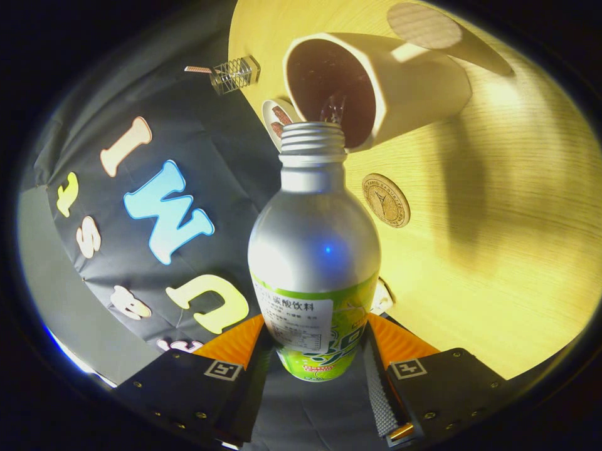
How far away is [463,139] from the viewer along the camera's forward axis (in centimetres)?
12.7

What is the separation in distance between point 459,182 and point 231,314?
89.5 centimetres

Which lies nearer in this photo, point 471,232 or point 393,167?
point 471,232

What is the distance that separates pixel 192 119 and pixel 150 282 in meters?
0.79

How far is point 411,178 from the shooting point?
229 millimetres

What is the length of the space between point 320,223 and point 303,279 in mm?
24

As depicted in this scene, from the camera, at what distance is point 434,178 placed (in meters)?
0.19

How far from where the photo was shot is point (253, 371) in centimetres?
7.1

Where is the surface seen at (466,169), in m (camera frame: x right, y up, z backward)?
(0.160, 0.066, -0.145)

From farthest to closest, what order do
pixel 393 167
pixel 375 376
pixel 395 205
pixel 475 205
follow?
pixel 395 205
pixel 393 167
pixel 475 205
pixel 375 376

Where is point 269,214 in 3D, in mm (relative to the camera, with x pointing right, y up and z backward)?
(-13, 5, -84)

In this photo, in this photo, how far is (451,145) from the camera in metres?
0.14

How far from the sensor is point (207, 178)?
2.190 feet

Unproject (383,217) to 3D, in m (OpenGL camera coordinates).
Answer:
(0.146, 0.017, -0.345)

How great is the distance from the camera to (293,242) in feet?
0.25

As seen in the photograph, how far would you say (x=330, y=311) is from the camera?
0.08 metres

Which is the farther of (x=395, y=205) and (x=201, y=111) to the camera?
(x=201, y=111)

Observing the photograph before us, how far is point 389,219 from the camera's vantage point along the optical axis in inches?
13.14

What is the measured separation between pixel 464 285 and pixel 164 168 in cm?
94.3

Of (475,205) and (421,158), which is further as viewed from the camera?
(421,158)

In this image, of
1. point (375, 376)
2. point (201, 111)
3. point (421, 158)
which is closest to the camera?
point (375, 376)

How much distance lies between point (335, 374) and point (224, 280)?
70.1cm

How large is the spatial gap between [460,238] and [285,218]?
9.66 inches
